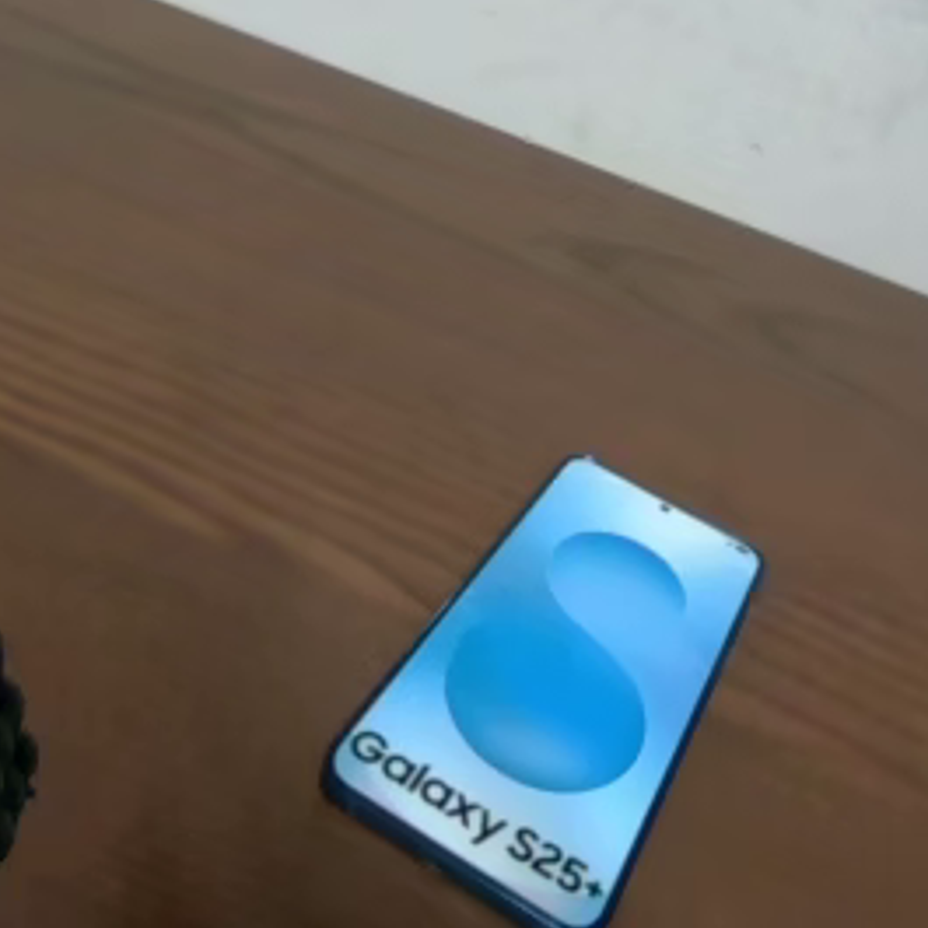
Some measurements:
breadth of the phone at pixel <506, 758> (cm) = 7.4
